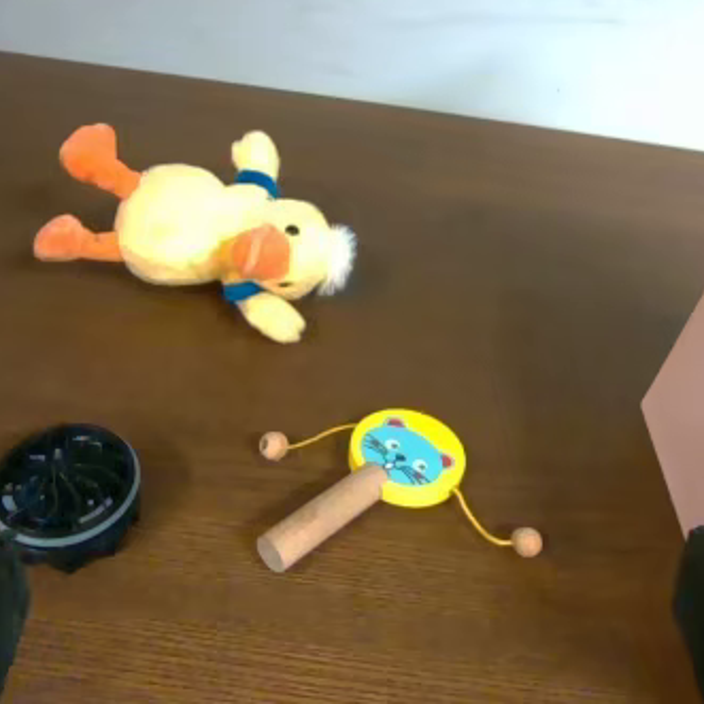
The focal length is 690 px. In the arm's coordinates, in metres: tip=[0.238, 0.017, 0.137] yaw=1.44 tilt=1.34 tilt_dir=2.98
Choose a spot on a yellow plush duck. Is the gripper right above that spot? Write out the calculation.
Yellow plush duck: at (205, 232)
Where the gripper would land: below the picture
Offset right in the picture ≈ -0.060 m
Offset up in the picture ≈ 0.235 m
Picture right, in the arm's axes = (cos(yaw), sin(yaw)) = (cos(1.44), sin(1.44)) = (0.130, 0.991)
Picture up, in the arm's axes = (-sin(yaw), cos(yaw)) = (-0.991, 0.130)
Move = offset right * picture right + offset up * picture up = -0.060 * (0.130, 0.991) + 0.235 * (-0.991, 0.130) = (-0.241, -0.029) m
New position = tip + move = (0.238, 0.017) + (-0.241, -0.029) = (-0.003, -0.012) m
Length of the move = sqrt((-0.241)^2 + (-0.029)^2) = 0.243 m
Lined up (within 0.02 m)? 0.243 >= 0.02, so no
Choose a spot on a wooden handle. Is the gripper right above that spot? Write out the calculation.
Wooden handle: at (307, 526)
Where the gripper would land: below the picture
Offset right in the picture ≈ 0.000 m
Offset up in the picture ≈ 0.094 m
Picture right, in the arm's axes = (cos(yaw), sin(yaw)) = (cos(1.44), sin(1.44)) = (0.130, 0.991)
Picture up, in the arm's axes = (-sin(yaw), cos(yaw)) = (-0.991, 0.130)
Move = offset right * picture right + offset up * picture up = 0.000 * (0.130, 0.991) + 0.094 * (-0.991, 0.130) = (-0.093, 0.012) m
New position = tip + move = (0.238, 0.017) + (-0.093, 0.012) = (0.145, 0.029) m
Length of the move = sqrt((-0.093)^2 + 0.012^2) = 0.094 m
Lined up (within 0.02 m)? 0.094 >= 0.02, so no
